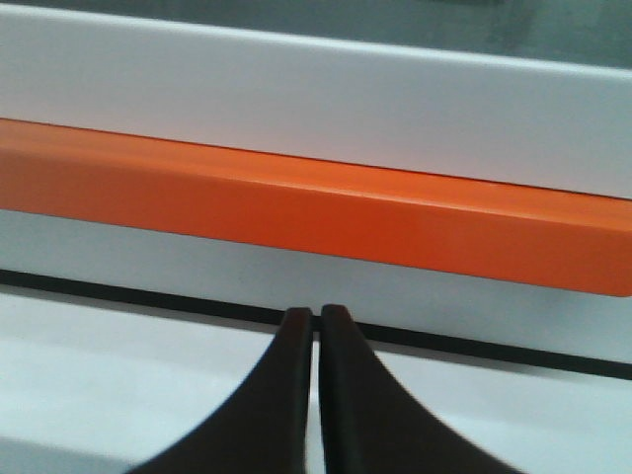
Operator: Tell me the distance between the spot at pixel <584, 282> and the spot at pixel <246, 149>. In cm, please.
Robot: 11.4 centimeters
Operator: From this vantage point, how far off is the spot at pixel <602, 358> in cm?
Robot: 18.5 centimeters
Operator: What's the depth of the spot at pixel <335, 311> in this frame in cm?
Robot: 11.2 centimeters
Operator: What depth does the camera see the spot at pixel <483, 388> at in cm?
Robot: 18.0 centimeters
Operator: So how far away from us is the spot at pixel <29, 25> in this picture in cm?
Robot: 15.4 centimeters
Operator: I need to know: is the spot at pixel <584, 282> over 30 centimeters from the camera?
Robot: No
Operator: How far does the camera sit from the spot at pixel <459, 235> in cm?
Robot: 14.6 centimeters
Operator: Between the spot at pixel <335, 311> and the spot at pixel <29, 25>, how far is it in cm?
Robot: 13.3 centimeters
